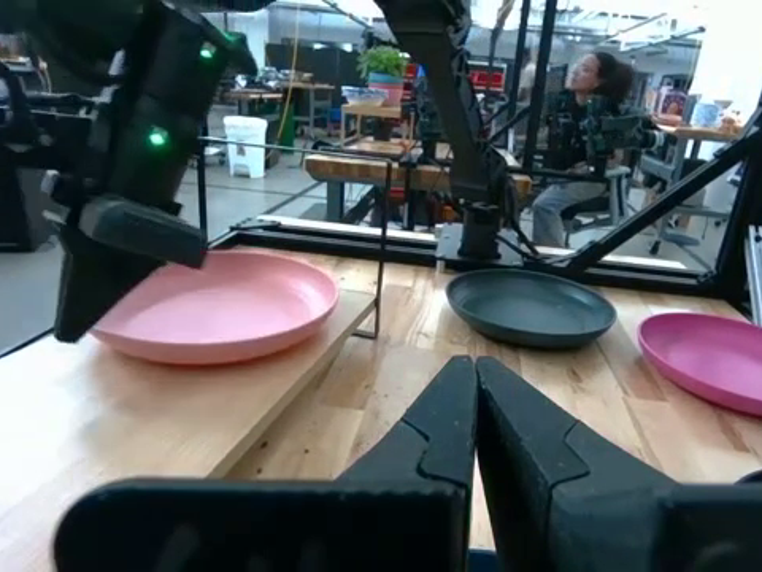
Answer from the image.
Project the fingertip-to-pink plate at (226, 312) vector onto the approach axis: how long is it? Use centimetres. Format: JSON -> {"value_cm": 33.0}
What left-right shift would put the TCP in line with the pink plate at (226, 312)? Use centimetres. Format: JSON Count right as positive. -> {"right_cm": -19.6}
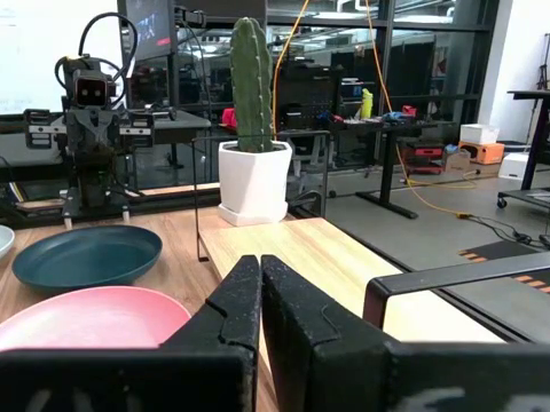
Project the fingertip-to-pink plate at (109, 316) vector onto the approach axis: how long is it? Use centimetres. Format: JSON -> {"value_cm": 25.7}
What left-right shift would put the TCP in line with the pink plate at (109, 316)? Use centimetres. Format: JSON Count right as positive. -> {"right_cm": -14.2}
